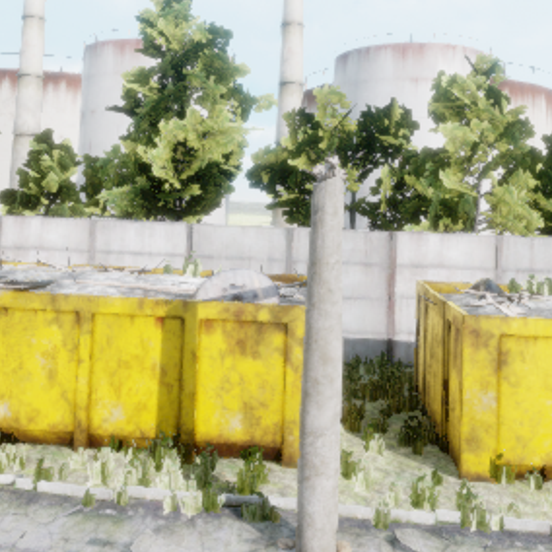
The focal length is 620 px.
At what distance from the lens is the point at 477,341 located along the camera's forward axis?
34.4ft

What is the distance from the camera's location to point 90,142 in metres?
49.1

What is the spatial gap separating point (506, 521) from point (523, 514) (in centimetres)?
26

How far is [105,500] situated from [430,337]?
7.19 meters

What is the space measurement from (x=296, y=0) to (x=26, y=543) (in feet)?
150

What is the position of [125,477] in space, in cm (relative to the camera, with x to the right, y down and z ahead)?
(-224, 287, 977)

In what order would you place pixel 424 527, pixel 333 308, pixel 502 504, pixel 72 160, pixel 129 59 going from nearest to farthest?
pixel 333 308, pixel 424 527, pixel 502 504, pixel 72 160, pixel 129 59

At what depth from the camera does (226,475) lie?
34.6 ft

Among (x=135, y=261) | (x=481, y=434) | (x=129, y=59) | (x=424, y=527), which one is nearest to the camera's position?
(x=424, y=527)

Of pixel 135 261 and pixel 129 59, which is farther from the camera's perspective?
pixel 129 59

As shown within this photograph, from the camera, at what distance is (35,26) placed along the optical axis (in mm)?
46934

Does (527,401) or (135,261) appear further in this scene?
(135,261)

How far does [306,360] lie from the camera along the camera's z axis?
8.01m

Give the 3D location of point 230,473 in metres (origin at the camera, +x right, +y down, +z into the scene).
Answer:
(-0.75, 3.05, 10.62)

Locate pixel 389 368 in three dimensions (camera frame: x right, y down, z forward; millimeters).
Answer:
(2877, 2210, 16483)

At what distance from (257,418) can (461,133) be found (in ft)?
38.7

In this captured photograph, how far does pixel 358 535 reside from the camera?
8.90 m

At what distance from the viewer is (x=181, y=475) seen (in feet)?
32.1

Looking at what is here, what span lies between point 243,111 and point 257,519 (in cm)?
1376

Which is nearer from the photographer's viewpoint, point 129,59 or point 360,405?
point 360,405

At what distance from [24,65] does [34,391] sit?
4354cm

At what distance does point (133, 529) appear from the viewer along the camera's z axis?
8.78 meters

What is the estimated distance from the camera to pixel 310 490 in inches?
318
